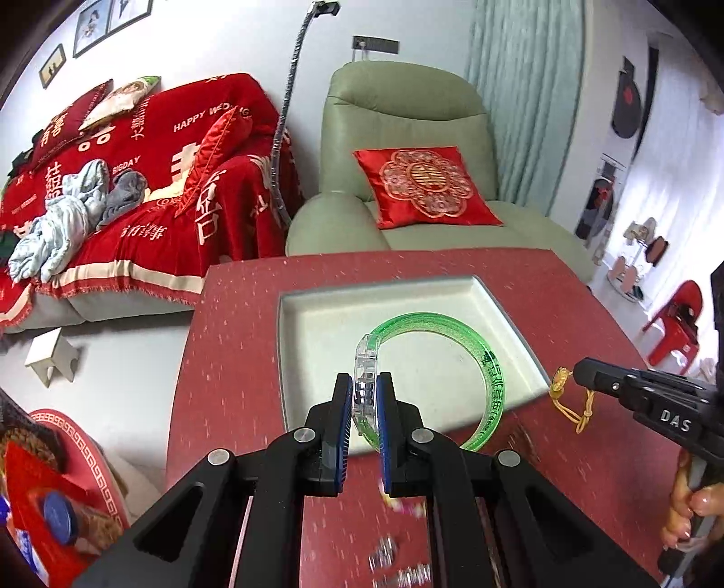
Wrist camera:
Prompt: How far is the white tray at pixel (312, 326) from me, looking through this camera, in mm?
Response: It's about 355 mm away.

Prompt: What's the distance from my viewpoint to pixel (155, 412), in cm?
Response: About 73.0 cm from the camera.

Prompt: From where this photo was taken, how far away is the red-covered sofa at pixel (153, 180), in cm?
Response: Roughly 92.4 cm from the viewpoint.

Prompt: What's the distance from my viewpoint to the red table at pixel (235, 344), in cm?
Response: The camera is 32.8 cm from the red table at pixel (235, 344).

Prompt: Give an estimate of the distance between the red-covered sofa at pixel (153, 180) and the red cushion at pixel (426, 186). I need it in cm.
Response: Around 121.2 cm.

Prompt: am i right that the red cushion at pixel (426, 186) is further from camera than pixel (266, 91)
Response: no

